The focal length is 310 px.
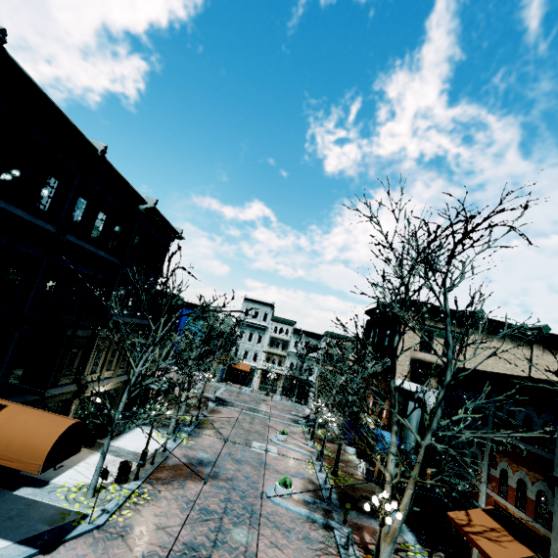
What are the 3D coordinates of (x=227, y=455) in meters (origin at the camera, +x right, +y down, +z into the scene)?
(-3.59, 12.40, 21.54)

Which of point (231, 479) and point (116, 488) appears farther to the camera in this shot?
point (231, 479)

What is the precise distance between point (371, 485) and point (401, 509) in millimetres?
11750

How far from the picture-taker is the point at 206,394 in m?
38.5

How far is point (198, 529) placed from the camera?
13.1 meters

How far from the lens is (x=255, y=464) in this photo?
21.3m

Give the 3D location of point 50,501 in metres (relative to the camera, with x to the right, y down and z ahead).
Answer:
(-9.16, 8.97, 12.31)

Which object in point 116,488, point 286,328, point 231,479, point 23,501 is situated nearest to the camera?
point 23,501

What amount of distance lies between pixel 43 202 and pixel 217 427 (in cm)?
2232

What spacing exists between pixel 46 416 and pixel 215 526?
8.81 metres

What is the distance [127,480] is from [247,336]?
37600 mm

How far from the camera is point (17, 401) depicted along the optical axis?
1223 centimetres

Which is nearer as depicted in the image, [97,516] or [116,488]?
[97,516]

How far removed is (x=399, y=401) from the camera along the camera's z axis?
22663mm

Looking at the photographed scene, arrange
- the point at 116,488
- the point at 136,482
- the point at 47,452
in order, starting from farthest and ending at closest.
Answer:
the point at 136,482 > the point at 116,488 > the point at 47,452

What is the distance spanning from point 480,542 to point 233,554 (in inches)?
366

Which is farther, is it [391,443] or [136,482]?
[136,482]

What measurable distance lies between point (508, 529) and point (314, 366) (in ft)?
129

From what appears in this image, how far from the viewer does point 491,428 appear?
47.8 ft

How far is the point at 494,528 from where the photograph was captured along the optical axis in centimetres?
1208

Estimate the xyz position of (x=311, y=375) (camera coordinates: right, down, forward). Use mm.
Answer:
(4876, 14586, 46468)

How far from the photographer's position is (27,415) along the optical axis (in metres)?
9.80

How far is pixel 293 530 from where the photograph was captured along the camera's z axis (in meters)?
14.8
